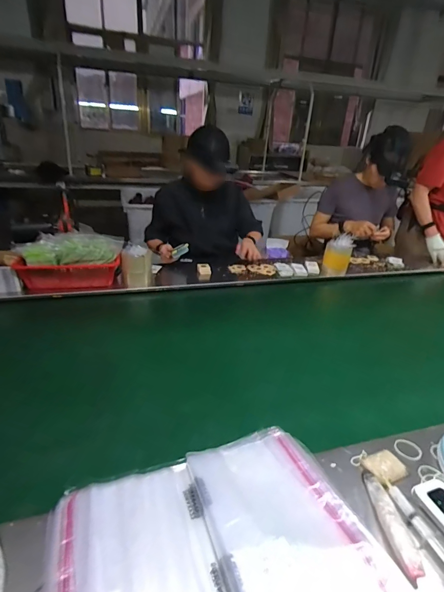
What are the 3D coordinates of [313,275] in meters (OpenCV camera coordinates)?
(0.396, -0.088, 1.484)

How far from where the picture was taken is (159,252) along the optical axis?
1.455 metres

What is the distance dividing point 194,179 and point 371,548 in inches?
49.41

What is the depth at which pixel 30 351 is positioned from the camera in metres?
1.444

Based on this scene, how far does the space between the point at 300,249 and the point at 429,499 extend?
1813 millimetres

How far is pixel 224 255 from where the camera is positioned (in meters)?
1.619

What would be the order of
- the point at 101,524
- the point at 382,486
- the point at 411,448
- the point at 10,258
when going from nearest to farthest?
1. the point at 101,524
2. the point at 382,486
3. the point at 411,448
4. the point at 10,258

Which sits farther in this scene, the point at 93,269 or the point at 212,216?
the point at 212,216

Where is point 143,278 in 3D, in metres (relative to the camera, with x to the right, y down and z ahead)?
(-0.292, -0.066, 1.281)

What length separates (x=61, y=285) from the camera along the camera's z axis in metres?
1.229

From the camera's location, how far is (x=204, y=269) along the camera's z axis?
1433 millimetres

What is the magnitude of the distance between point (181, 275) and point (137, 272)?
0.234 metres

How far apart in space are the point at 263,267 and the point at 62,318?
34.57 inches

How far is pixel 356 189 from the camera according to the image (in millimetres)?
1705

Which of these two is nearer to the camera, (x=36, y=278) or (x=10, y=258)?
(x=36, y=278)

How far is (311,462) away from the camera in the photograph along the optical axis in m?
0.604

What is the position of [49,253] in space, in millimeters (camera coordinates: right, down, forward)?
(-575, -141, 1146)

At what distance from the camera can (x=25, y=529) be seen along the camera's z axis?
0.491 meters

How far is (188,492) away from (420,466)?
420 millimetres

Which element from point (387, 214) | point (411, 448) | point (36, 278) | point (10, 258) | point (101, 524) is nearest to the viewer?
point (101, 524)

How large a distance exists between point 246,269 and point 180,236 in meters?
0.355

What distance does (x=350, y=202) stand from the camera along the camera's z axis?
1734 millimetres

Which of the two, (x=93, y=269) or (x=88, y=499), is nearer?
(x=88, y=499)
